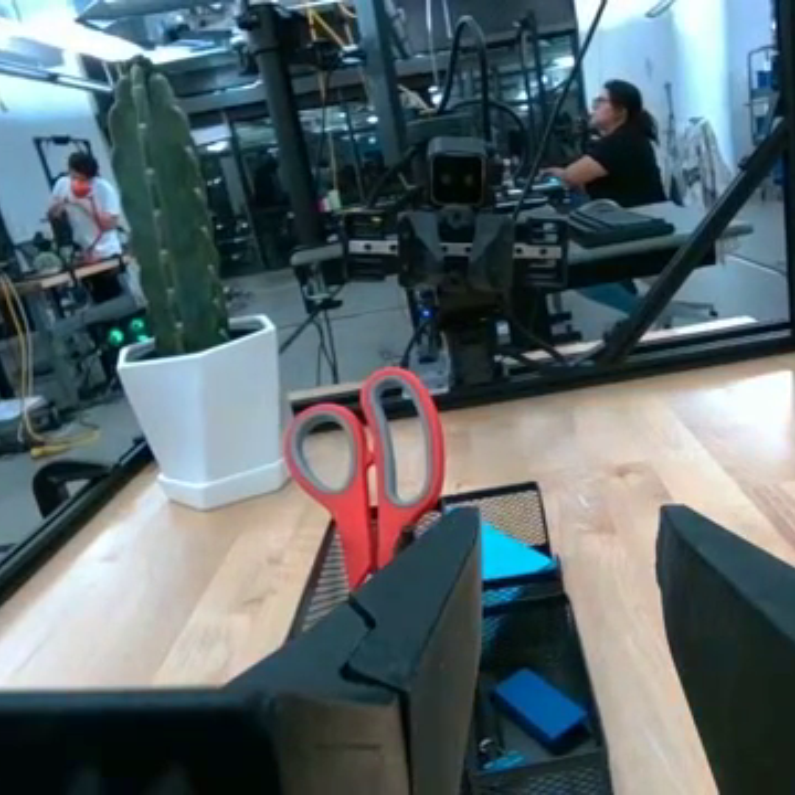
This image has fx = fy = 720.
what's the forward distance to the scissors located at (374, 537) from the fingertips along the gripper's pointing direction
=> Roughly 19.2 cm
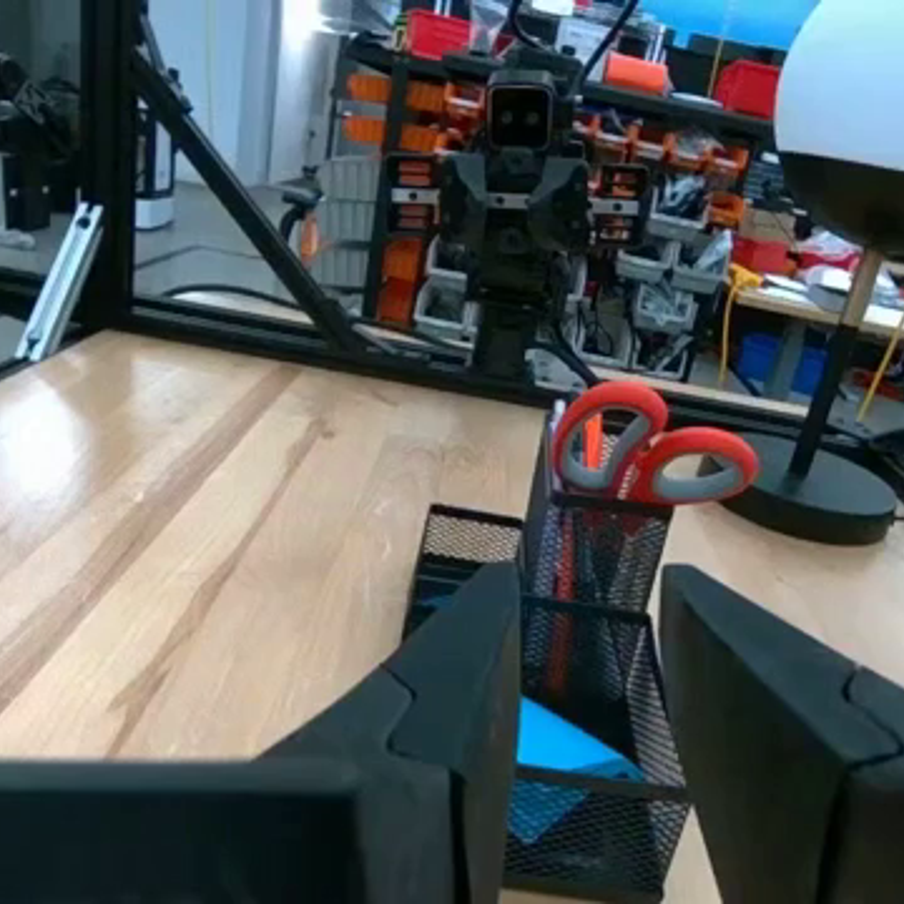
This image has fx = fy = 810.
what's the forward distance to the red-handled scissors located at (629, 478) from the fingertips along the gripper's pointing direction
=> Roughly 20.5 cm
